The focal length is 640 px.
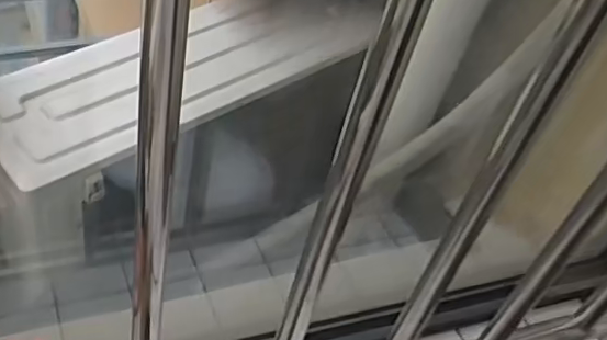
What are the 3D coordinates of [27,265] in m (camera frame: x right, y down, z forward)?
(-0.433, 0.155, 0.957)

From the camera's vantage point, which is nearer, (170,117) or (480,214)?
(170,117)

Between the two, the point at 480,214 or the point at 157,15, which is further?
the point at 480,214

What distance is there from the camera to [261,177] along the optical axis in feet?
3.112

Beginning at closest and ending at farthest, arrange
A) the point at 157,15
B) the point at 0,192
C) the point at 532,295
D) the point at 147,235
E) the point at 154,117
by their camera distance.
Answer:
the point at 157,15, the point at 154,117, the point at 147,235, the point at 532,295, the point at 0,192

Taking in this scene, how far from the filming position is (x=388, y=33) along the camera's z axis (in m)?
0.358

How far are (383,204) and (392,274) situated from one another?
0.457 m

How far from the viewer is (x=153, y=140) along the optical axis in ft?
1.076

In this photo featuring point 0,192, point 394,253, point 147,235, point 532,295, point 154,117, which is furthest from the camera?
point 394,253

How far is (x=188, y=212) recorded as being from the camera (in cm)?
79.4

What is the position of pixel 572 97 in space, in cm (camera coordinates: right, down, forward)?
(36.0, -10.7, 103.1)

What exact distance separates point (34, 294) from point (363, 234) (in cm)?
72.9

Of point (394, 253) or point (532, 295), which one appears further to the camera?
point (394, 253)

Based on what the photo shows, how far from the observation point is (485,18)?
1.169m

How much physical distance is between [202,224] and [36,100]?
375 mm

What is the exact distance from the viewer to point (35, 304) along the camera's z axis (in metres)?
1.062

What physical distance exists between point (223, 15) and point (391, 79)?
38.81 inches

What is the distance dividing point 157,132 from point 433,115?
3.425ft

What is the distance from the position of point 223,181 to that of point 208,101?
30.7 cm

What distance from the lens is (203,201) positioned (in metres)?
0.780

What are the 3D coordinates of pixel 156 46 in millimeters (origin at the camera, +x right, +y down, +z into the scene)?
(-68, -57, 288)

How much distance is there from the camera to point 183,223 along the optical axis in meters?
0.802

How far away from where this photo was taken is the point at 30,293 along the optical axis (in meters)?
1.059
